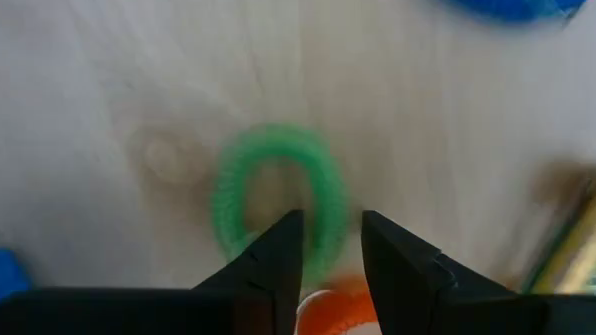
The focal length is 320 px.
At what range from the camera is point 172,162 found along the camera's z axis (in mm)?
100

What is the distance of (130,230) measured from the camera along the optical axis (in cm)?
10.4

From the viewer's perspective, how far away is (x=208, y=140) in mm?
100

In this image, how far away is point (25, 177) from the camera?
98 millimetres

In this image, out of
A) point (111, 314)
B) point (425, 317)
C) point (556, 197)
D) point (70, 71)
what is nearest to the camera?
point (111, 314)

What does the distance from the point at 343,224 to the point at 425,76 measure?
0.178 ft

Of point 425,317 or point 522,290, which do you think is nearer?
point 425,317

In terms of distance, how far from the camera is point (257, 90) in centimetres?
9.7

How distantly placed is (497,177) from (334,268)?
0.064m

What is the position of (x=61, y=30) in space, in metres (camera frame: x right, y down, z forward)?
(-0.066, -0.038, 0.090)

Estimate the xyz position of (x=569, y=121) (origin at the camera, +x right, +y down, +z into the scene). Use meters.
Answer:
(0.092, -0.016, 0.107)

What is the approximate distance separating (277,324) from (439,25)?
0.094 meters

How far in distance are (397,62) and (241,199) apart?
0.213ft

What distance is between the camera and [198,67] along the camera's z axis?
95mm

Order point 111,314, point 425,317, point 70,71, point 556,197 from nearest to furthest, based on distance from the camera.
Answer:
point 111,314
point 425,317
point 70,71
point 556,197

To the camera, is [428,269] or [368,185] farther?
[368,185]

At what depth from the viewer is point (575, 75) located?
4.09 inches

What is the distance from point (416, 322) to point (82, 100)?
0.345 feet

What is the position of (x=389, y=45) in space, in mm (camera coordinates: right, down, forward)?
(28, -37, 97)

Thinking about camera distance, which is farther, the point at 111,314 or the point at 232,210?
the point at 232,210

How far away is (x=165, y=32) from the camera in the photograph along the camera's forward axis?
9.2cm

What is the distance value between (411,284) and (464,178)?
2.23 inches

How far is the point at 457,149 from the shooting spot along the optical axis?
0.349 ft
